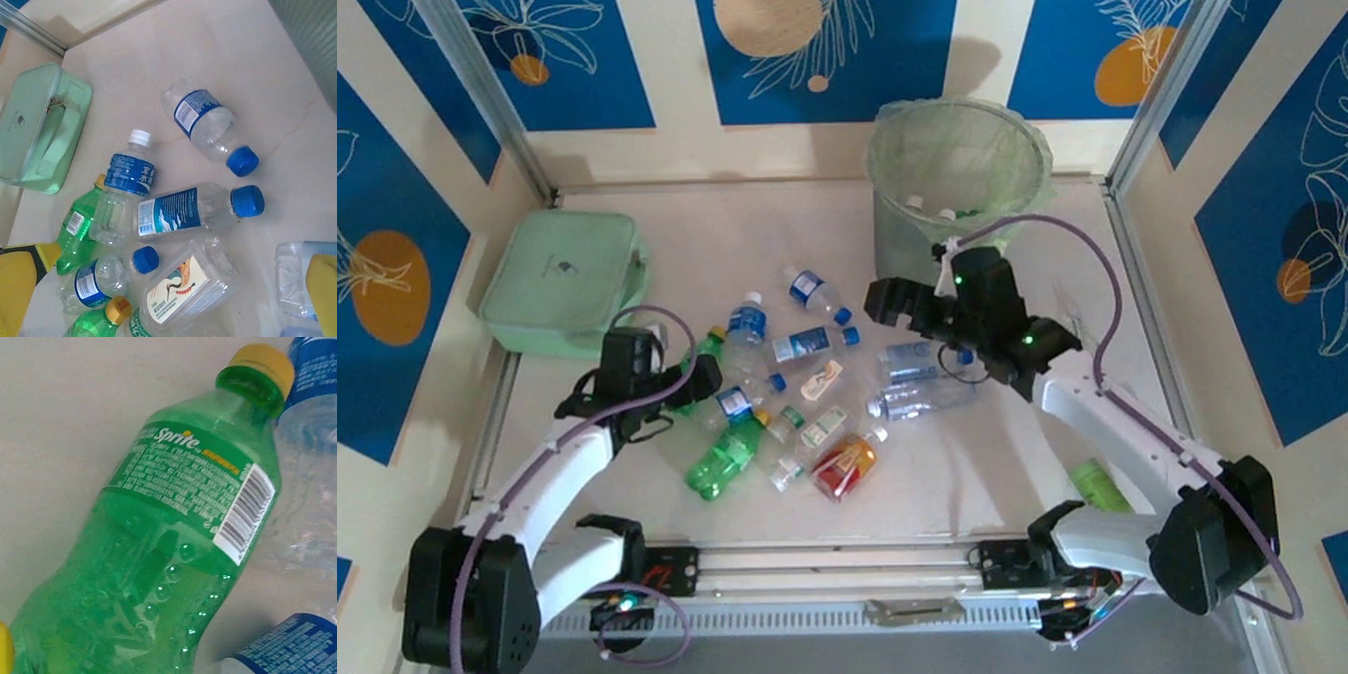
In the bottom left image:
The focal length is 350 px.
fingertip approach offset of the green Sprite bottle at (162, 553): 1.9 centimetres
